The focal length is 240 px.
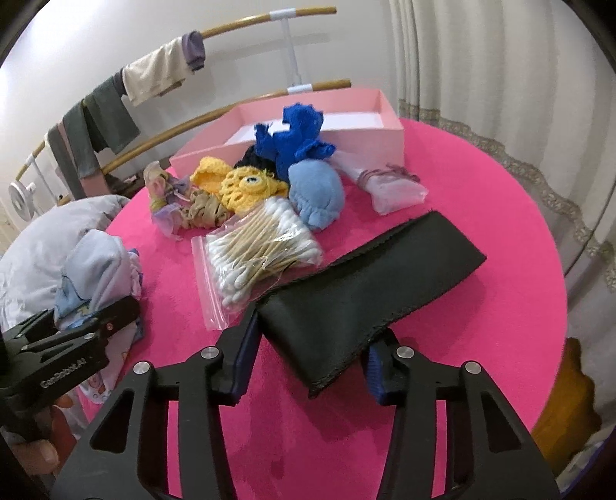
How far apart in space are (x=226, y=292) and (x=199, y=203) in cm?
9.7

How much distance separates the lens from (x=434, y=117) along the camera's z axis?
1097 mm

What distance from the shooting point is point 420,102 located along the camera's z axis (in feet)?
3.560

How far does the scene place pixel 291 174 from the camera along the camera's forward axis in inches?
6.85

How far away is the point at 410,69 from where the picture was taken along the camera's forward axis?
989 mm

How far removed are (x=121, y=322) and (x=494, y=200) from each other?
333 millimetres

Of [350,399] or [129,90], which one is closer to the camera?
[350,399]

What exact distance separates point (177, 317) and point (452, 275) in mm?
177

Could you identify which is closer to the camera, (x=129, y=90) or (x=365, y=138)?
(x=365, y=138)

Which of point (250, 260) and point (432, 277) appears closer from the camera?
point (432, 277)

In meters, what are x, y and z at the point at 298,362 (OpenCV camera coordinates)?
(-0.003, 0.047, 0.090)

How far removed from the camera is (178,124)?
1236 millimetres

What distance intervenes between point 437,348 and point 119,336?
8.13 inches

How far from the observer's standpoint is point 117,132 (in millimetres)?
860

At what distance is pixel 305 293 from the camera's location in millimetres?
106

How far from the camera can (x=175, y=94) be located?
1.090m

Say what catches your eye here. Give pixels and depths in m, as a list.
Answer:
- swab bag (258, 253): 0.146 m
- counter (481, 184): 0.195 m
- black cloth (369, 292): 0.101 m

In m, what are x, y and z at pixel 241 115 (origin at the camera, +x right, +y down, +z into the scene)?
(-0.132, -0.271, 0.420)
